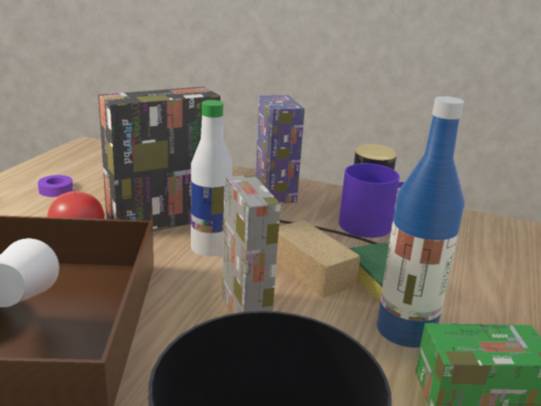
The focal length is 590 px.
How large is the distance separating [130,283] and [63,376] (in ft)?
0.472

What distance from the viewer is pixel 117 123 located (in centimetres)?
85.6

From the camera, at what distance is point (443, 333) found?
63.7cm

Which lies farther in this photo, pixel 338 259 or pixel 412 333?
pixel 338 259

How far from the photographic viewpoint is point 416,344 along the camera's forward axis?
721 millimetres

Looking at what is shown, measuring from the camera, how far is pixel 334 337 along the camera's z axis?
56.1 cm

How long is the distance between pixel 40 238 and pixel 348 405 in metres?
0.500

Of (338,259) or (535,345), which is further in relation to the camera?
(338,259)

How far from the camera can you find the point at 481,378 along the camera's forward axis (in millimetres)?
601

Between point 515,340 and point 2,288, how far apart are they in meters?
0.560

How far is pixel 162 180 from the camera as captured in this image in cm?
92.9

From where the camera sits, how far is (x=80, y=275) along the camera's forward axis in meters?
0.822

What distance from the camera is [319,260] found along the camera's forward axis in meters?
0.802

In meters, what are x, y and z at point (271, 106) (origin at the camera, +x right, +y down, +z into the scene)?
(0.002, -0.168, 1.018)

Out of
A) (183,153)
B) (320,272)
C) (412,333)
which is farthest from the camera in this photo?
(183,153)

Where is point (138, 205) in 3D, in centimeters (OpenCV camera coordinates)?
(-20.8, 0.3, 92.4)

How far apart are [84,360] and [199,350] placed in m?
0.109

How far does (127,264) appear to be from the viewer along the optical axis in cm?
85.1

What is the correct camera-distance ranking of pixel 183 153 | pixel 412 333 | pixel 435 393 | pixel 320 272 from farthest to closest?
pixel 183 153, pixel 320 272, pixel 412 333, pixel 435 393

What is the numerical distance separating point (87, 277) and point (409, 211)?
0.450 meters

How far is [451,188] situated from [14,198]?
2.499 ft

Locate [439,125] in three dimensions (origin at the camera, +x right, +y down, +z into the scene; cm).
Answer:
(18.2, -8.3, 63.2)

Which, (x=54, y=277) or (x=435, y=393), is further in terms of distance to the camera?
(x=54, y=277)
